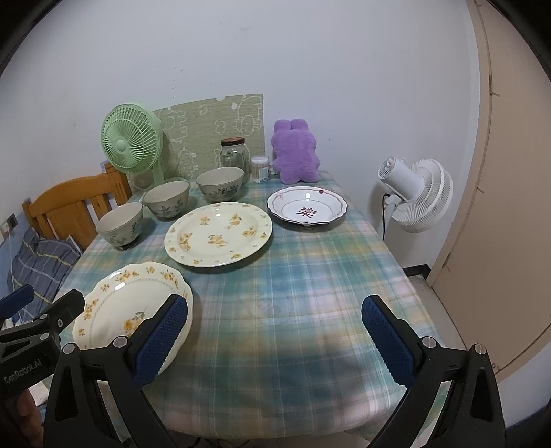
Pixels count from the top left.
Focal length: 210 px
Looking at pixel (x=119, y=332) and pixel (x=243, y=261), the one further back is pixel (x=243, y=261).
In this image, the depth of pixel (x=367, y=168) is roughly 75.7 cm.
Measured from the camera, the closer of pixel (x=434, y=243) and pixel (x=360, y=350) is pixel (x=360, y=350).
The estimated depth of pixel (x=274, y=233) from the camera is 42.8 cm.
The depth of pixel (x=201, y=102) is 57.2 cm.
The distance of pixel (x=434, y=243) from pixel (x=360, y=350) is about 119.8 cm.
